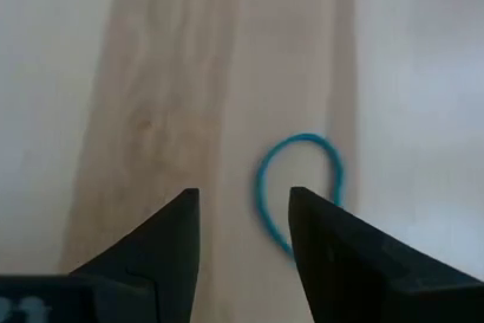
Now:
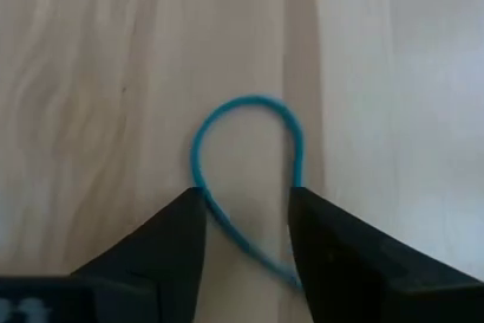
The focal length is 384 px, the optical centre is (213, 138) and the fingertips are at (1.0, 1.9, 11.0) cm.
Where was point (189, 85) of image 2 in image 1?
[256, 123]
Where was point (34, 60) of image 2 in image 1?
[135, 94]
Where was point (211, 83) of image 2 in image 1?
[273, 122]
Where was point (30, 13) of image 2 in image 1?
[131, 54]
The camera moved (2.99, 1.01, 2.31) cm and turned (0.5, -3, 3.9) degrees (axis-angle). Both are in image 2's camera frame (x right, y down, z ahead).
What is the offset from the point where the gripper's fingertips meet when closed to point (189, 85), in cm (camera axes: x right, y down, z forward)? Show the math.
In image 1: (256, 123)
Lens distortion: small
Without the rotation = (256, 123) rotated by (-0.5, 3, -3.9) degrees = (275, 123)
Shift in x = 275 − 189 = 86 px
Pixels from centre = 275 − 213 = 62 px
Depth = (focal length × move right − pixels from centre × move ahead) / shift = (384 × 2.99 − 62 × 2.31) / 86 = (1148.16 − 143.22) / 86 = 1004.94 / 86 = 11.7 cm
Right of the camera = (x − centre x) × depth / focal length = (189 − 213) × 11.7 / 384 = -0.7 cm
Down from the camera = (y − centre y) × depth / focal length = (85 − 138) × 11.7 / 384 = -1.6 cm
Offset = (right, down, depth) − fingertips = (-0.7, -1.6, 11.7) − (1.0, 1.9, 11.0) = (-1.7, -3.5, 0.7) cm
Between the fingers? no
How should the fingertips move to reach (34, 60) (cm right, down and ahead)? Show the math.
In image 1: (135, 94)
Lens distortion: small
Without the rotation = (135, 94) rotated by (-0.5, 3, -3.9) degrees = (153, 102)
Shift in x = 153 − 34 = 119 px
Pixels from centre = 153 − 213 = -60 px
Depth = (focal length × move right − pixels from centre × move ahead) / shift = (384 × 2.99 − (-60) × 2.31) / 119 = (1148.16 − (-138.6)) / 119 = 1286.76 / 119 = 10.8 cm
Right of the camera = (x − centre x) × depth / focal length = (34 − 213) × 10.8 / 384 = -5.0 cm
Down from the camera = (y − centre y) × depth / focal length = (60 − 138) × 10.8 / 384 = -2.2 cm
Offset = (right, down, depth) − fingertips = (-5.0, -2.2, 10.8) − (1.0, 1.9, 11.0) = (-6.0, -4.1, -0.2) cm
Between the fingers? no
